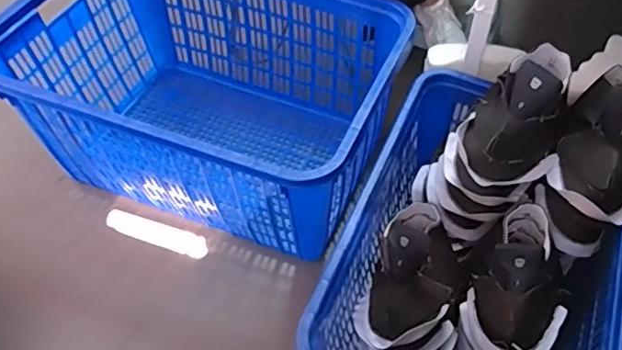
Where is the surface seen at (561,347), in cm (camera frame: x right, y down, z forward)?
(51.9, 35.8, 107.2)

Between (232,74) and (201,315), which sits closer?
(201,315)

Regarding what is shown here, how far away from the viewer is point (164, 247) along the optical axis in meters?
1.422

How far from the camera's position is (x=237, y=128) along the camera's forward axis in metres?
1.670

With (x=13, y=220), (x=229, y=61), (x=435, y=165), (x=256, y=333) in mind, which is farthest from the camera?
(x=229, y=61)

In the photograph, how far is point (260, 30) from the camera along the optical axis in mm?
1599

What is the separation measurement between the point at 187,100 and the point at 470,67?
0.855 meters

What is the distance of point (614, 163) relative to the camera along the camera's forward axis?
94.2 cm

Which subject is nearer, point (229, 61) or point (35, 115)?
point (35, 115)

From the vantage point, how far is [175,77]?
70.06 inches

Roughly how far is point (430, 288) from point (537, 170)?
31.4 cm

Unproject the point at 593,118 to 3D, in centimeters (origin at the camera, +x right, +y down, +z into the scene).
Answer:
(52.2, -10.5, 97.4)

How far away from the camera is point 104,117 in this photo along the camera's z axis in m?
1.131

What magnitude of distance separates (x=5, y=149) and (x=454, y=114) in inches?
45.90

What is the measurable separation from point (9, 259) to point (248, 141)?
0.642 metres

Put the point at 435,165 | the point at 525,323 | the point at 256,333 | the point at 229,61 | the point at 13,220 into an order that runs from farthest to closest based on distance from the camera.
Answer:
the point at 229,61
the point at 13,220
the point at 256,333
the point at 435,165
the point at 525,323

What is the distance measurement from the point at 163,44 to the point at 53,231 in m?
0.623

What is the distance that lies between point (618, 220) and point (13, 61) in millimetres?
1317

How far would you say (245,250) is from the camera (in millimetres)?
1399

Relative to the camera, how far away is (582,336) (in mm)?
992

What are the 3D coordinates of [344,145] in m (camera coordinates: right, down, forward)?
(0.066, -0.055, 1.066)

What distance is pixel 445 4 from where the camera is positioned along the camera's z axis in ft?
5.189
